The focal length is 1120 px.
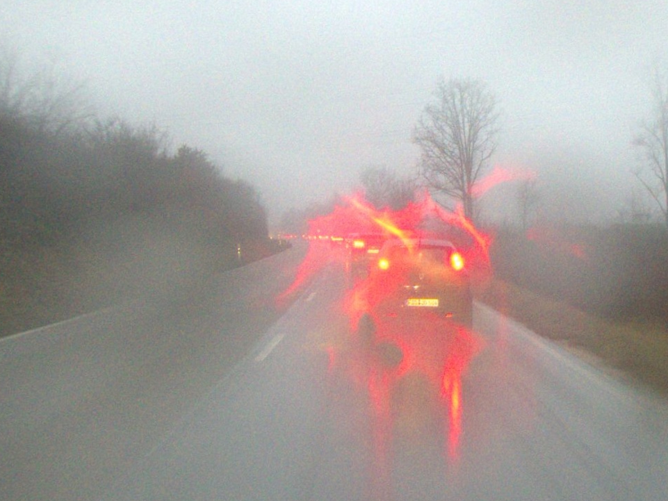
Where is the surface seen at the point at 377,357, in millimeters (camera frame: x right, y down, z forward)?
(649, 1505, 16622)

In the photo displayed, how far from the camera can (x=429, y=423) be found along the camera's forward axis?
1656 centimetres

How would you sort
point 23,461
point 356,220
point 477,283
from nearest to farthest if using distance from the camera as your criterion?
point 23,461 → point 477,283 → point 356,220

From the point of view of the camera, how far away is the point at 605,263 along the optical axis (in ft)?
116

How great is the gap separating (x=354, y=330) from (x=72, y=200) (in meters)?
25.5

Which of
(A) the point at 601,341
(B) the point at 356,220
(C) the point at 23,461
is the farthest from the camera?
(B) the point at 356,220

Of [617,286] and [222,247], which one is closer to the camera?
[617,286]

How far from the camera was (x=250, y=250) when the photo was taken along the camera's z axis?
57459 mm

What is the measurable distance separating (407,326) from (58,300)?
10.3 m

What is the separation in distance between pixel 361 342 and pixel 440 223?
6.78ft

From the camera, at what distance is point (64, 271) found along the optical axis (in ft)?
102

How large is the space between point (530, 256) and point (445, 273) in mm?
31115

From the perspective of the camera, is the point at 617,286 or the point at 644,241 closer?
the point at 617,286

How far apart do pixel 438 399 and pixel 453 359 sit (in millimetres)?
605

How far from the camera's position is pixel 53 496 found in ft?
21.9

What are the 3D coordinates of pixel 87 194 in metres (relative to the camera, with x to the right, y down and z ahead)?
(-9.33, -2.04, 43.43)

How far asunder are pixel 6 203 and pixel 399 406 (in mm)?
19463

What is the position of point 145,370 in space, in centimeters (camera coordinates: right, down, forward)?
(-210, 129, 1280)

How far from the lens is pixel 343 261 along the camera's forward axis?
43442mm

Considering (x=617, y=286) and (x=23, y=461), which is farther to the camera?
(x=617, y=286)

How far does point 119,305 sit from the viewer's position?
78.7 ft

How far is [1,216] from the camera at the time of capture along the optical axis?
2989 cm

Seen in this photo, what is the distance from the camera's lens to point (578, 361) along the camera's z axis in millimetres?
14248
